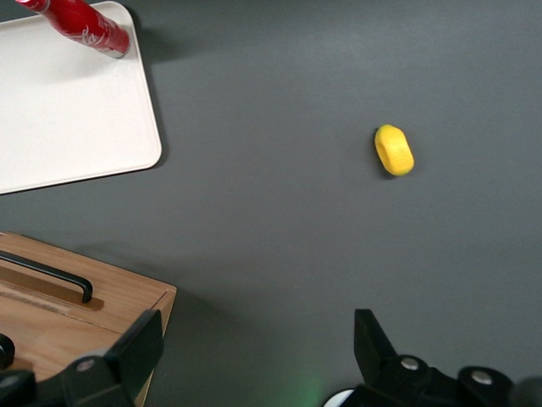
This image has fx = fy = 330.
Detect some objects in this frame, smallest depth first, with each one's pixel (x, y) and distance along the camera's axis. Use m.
- red Coca-Cola bottle: [76, 20], 0.412 m
- wooden box: [48, 323], 0.421 m
- yellow object: [394, 152], 0.504 m
- white tray: [70, 111], 0.558 m

